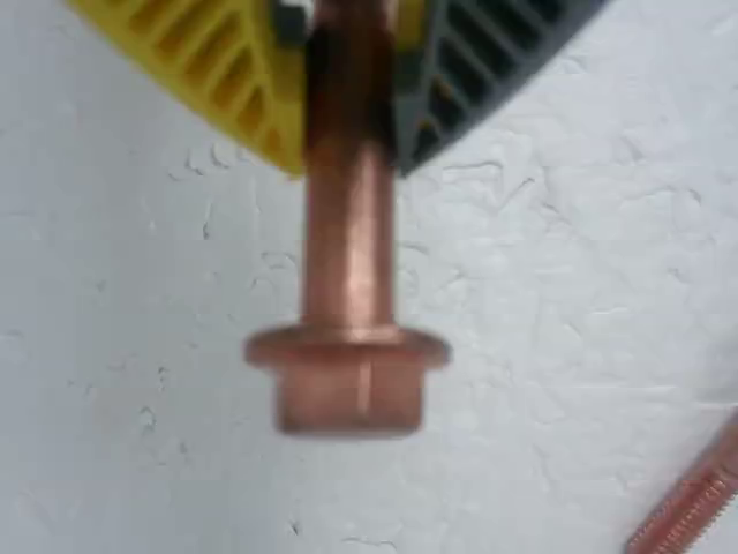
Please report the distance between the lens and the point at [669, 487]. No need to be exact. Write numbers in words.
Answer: Eight inches
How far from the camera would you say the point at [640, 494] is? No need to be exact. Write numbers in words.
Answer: Eight inches
